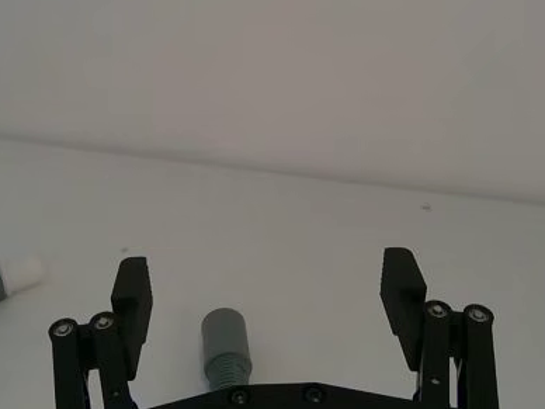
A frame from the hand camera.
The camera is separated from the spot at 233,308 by 403mm.
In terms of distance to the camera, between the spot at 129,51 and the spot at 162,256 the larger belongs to the spot at 129,51.
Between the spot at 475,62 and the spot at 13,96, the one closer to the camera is the spot at 475,62.
